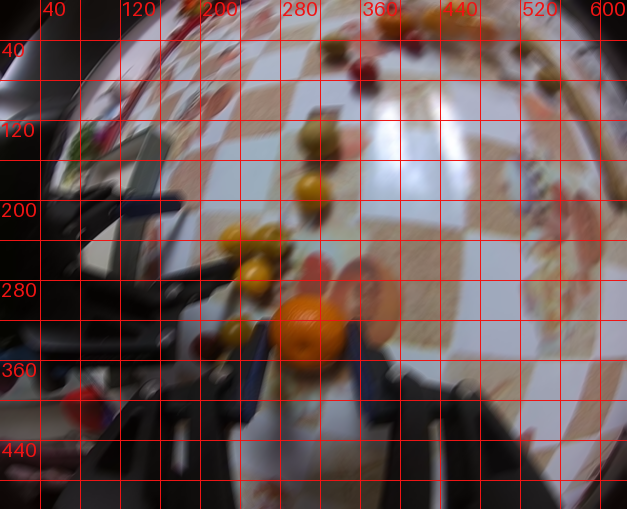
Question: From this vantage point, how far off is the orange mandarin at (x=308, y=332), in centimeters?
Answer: 10.3

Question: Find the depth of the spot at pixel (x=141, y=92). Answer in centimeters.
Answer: 31.9

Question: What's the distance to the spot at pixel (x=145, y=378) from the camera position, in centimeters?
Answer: 19.2

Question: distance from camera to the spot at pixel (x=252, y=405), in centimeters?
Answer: 6.8

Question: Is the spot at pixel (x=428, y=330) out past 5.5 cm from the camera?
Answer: yes

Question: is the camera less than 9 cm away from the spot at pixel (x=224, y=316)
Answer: no

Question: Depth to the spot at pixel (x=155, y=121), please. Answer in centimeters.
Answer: 25.7

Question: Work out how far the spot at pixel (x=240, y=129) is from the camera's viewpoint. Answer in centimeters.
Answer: 18.1

